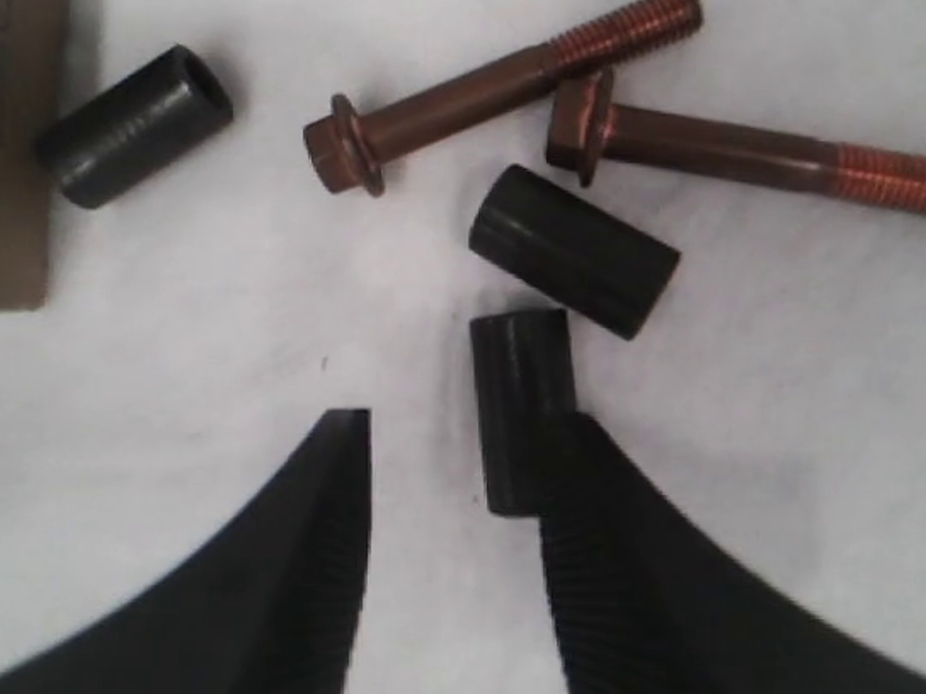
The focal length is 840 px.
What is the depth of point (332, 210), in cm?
16.8
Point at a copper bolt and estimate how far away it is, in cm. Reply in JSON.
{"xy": [351, 145], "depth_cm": 15.2}
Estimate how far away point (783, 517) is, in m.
0.15
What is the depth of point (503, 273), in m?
0.16
